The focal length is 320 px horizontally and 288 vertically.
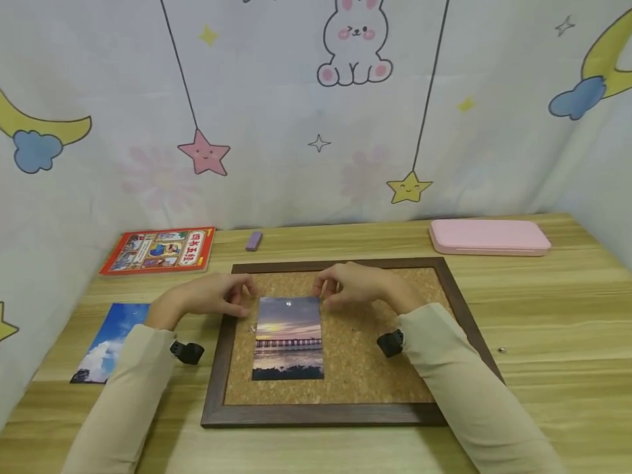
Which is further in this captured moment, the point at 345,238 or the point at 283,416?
the point at 345,238

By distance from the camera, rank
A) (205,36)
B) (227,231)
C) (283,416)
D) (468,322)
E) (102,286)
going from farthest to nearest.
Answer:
(227,231), (102,286), (468,322), (205,36), (283,416)

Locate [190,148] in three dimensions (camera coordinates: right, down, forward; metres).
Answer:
(-0.232, -0.182, 0.581)

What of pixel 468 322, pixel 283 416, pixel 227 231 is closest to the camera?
pixel 283 416

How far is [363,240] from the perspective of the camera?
0.669 metres

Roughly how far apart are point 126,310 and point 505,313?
25.10 inches

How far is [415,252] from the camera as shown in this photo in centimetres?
63.5

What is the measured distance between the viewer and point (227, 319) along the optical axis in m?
0.516

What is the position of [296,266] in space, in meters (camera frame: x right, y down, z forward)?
(-0.038, 0.062, 0.608)

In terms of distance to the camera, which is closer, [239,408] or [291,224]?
[239,408]

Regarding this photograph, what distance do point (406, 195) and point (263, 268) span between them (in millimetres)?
329

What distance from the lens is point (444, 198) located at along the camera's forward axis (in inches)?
27.33

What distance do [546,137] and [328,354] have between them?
56.5cm

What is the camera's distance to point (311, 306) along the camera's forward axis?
54.5 cm

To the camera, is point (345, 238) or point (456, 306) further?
point (345, 238)

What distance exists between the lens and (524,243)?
0.637 metres

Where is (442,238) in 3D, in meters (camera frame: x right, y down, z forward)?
(0.246, 0.002, 0.649)

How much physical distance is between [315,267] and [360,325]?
150 mm

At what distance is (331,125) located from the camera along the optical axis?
22.44 inches

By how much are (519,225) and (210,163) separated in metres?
0.620

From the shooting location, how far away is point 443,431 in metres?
0.419

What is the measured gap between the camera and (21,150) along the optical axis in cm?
47.5

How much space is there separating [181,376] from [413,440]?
1.068 ft
